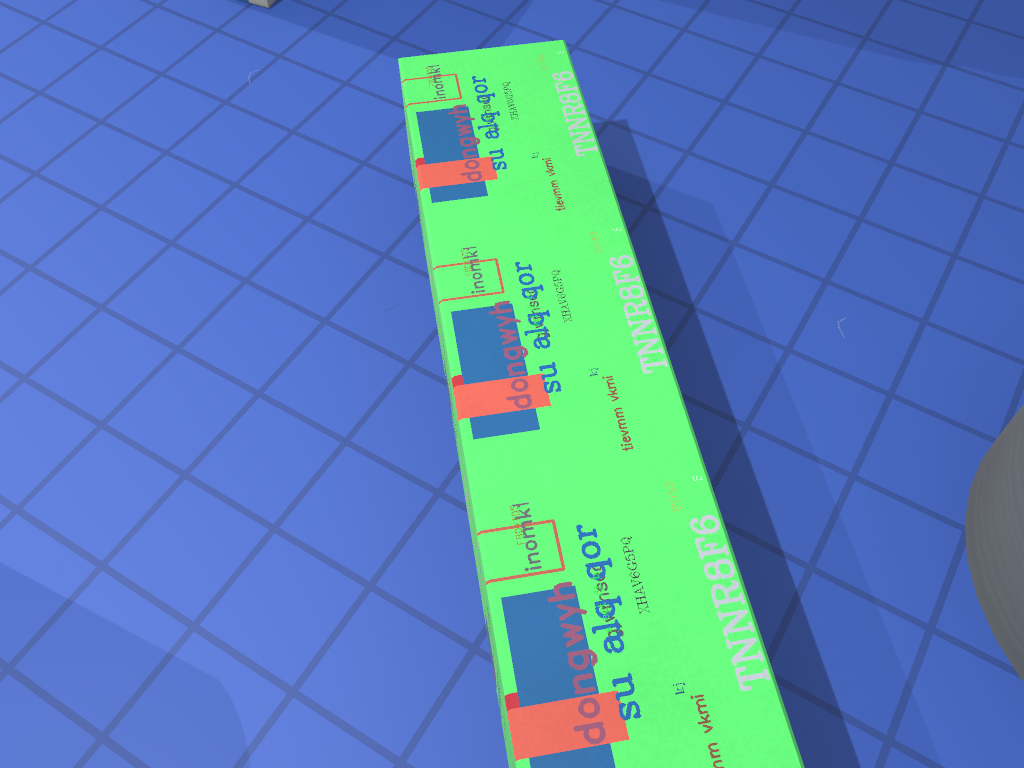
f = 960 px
ok so the spot at (400, 219) and the spot at (525, 216), which one is further away from the camera in this shot
The spot at (400, 219)
Please tell me the depth of the spot at (453, 650) as seen from the camera.
20.8 centimeters
camera to the spot at (750, 564) distance pls
21.9 centimeters
How far is it from the spot at (891, 481) over to the spot at (884, 653)?
4.4 centimeters
depth from camera for the spot at (777, 515)
22.6 centimeters
How far away does the spot at (891, 481) sit from the point where this was shot?
23.1 centimeters
The spot at (884, 653) — depth?
20.7 centimeters
